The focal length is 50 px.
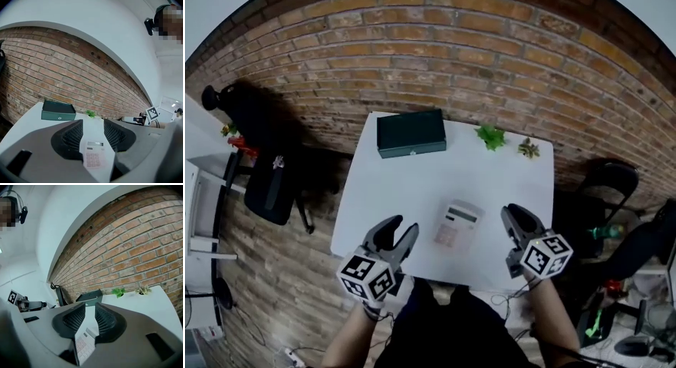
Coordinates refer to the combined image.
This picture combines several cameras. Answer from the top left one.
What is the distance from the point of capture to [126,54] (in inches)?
17.65

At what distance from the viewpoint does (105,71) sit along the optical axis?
0.580 meters

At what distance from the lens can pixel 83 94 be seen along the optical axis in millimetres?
557

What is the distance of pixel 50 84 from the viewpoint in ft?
1.438

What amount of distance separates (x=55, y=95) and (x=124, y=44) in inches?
34.78

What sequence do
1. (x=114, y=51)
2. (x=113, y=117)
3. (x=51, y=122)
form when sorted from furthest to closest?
1. (x=113, y=117)
2. (x=114, y=51)
3. (x=51, y=122)

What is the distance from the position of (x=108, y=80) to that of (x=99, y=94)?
7.72 inches

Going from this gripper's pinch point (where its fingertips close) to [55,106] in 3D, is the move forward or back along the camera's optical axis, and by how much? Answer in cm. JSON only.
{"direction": "forward", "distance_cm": 27.0}

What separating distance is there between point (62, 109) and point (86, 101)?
10.26 inches

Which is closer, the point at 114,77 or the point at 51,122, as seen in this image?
the point at 51,122

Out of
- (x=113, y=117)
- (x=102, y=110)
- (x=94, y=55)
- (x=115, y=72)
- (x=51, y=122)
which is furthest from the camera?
(x=113, y=117)

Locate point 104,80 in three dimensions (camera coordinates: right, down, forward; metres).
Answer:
(0.153, -0.134, 0.600)

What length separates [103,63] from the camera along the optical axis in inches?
21.70

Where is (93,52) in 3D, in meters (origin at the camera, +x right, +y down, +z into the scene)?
(0.017, -0.413, 0.491)

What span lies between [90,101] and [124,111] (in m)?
0.721

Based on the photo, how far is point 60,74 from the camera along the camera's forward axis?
45.0 cm

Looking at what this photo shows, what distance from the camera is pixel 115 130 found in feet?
0.207

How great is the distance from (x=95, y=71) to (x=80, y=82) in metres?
0.188

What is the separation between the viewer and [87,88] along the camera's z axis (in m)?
0.559

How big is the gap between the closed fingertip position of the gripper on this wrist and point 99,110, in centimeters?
60.1

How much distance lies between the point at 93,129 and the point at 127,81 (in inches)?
31.01

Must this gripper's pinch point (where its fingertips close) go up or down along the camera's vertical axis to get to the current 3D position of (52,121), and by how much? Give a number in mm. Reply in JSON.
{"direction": "down", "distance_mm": 154}

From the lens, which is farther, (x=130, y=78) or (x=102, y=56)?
(x=130, y=78)

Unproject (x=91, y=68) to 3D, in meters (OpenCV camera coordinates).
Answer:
(-0.003, -0.239, 0.524)

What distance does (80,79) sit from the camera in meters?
0.516

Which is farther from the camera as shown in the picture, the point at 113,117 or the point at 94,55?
the point at 113,117

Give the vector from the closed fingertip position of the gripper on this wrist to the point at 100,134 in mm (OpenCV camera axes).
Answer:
(52, 292, 248)
